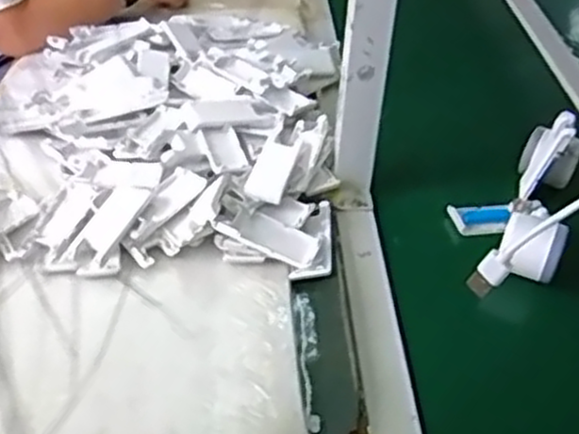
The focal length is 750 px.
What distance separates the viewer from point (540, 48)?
1168 millimetres

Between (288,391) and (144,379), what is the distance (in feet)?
0.383

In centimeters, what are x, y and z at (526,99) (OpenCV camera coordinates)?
(39.1, -19.4, 125.7)

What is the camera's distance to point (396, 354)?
0.650 metres

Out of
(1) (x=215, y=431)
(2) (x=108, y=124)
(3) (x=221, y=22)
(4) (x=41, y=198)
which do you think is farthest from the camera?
(3) (x=221, y=22)

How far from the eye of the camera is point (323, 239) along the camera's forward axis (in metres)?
0.736

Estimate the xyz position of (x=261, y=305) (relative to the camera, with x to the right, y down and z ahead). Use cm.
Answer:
(-2.5, 8.0, 67.8)

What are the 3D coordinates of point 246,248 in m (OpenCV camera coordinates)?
(-0.041, 0.029, 0.707)

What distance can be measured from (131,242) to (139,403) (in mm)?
178

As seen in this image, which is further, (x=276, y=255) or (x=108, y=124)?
(x=108, y=124)

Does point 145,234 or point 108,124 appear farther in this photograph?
point 108,124

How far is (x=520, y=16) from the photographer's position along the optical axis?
4.055ft

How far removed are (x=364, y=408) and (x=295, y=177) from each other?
271 mm

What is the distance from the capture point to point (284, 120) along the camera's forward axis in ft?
2.790

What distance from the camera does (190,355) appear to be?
631 mm

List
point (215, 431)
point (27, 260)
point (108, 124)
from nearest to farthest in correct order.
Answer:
1. point (215, 431)
2. point (27, 260)
3. point (108, 124)

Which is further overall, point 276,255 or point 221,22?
point 221,22

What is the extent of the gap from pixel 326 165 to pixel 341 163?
1.6 cm

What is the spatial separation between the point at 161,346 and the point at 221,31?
566mm

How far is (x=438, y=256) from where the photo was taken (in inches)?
31.65

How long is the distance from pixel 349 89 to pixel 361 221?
0.451ft

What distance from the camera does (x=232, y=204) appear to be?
724mm

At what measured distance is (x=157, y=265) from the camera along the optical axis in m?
0.706
